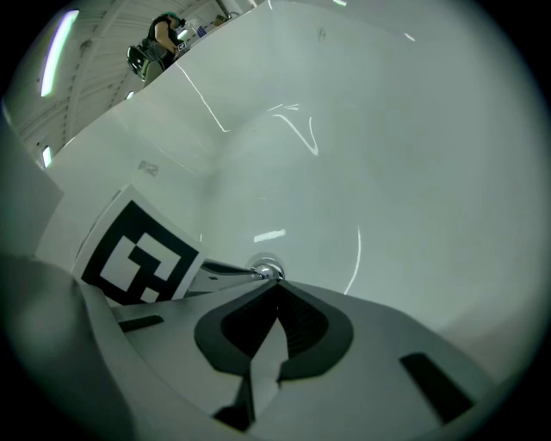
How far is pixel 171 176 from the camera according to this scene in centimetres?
33.2

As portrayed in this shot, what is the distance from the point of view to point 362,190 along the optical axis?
9.23 inches

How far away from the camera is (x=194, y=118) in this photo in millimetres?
428

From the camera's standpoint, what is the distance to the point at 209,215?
38.0 cm

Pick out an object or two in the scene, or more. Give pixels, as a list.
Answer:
- stopper (268, 271)

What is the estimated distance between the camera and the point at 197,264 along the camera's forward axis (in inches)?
3.15

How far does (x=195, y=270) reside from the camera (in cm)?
7.9

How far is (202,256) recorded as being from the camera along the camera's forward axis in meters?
0.08

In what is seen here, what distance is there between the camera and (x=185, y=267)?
74 mm
